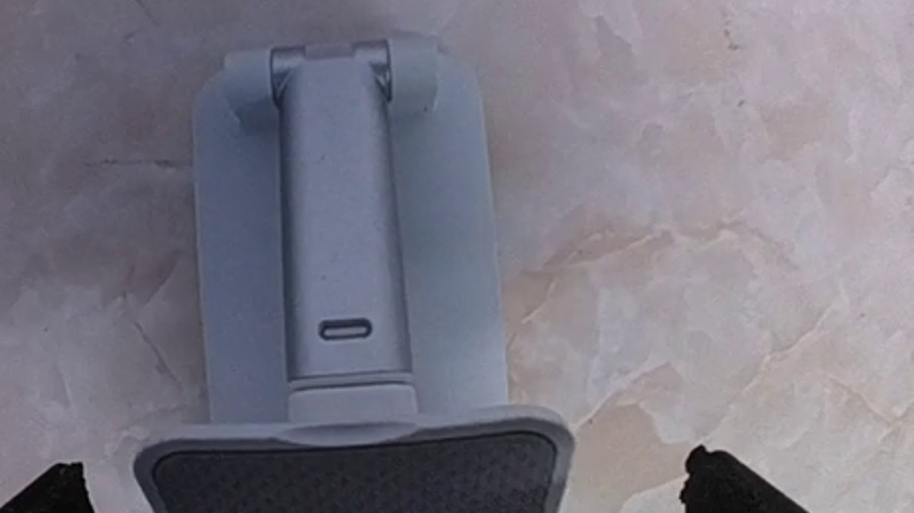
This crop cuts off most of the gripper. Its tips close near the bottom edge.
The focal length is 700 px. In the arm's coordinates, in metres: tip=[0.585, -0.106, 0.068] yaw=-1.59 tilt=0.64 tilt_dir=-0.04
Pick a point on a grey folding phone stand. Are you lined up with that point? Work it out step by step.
Grey folding phone stand: at (364, 490)
Spot straight below the gripper: (389, 503)
Error right in the picture: about -0.003 m
Error up in the picture: about 0.002 m
Picture right, in the arm's axes = (cos(yaw), sin(yaw)) = (cos(-1.59), sin(-1.59)) = (-0.019, -1.000)
Picture up, in the arm's axes = (-sin(yaw), cos(yaw)) = (1.000, -0.019)
Move = error right * picture right + error up * picture up = -0.003 * (-0.019, -1.000) + 0.002 * (1.000, -0.019) = (0.002, 0.003) m
New position = tip + move = (0.585, -0.106) + (0.002, 0.003) = (0.587, -0.103) m
Distance to move = sqrt(0.002^2 + 0.003^2) = 0.004 m
Lined up (within 0.02 m)? 0.004 < 0.02, so yes
